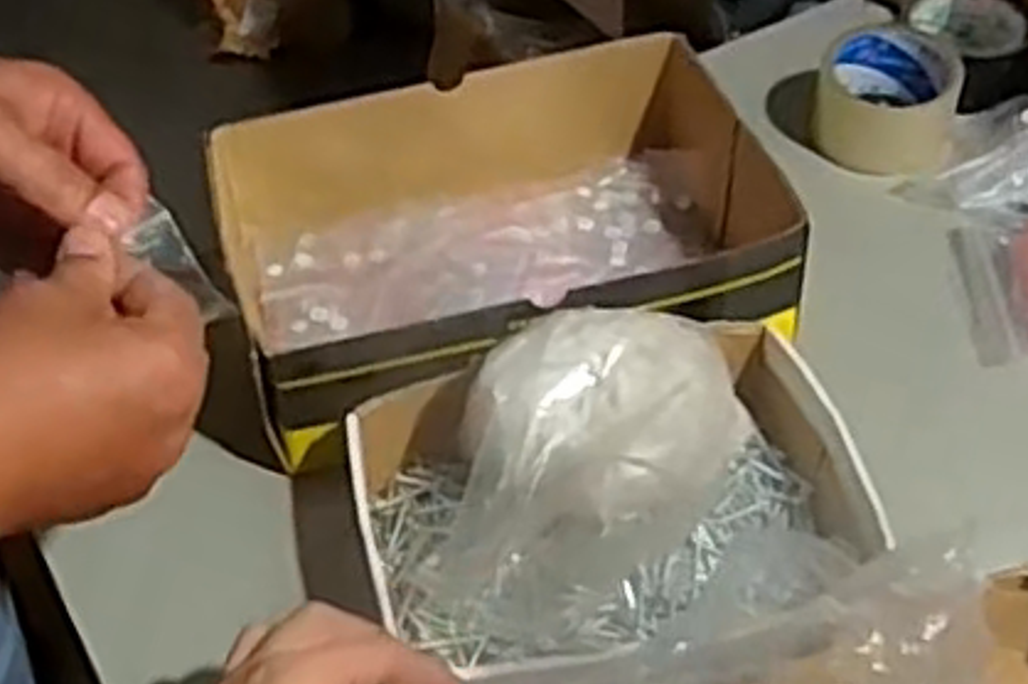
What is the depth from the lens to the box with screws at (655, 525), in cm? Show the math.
Opposite edges: (369, 570), (831, 401)
True size across the view ~ 24.0 cm
Size in the image = sqrt((831 - 369)**2 + (570 - 401)**2) = 492 px
Focal length ~ 1370 px
Distance = focal length * true size / size in the image = 1370 * 24.0 / 492 = 66.8 cm
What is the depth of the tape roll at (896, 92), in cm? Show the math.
Opposite edges: (887, 24), (887, 177)
True size across the view ~ 10.1 cm
Size in the image = 177 - 24 = 153 px
Distance = focal length * true size / size in the image = 1370 * 10.1 / 153 = 90.4 cm
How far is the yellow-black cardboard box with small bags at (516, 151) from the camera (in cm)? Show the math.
Opposite edges: (238, 305), (779, 169)
True size across the view ~ 32.5 cm
Size in the image = sqrt((779 - 238)**2 + (305 - 169)**2) = 558 px
Distance = focal length * true size / size in the image = 1370 * 32.5 / 558 = 79.8 cm
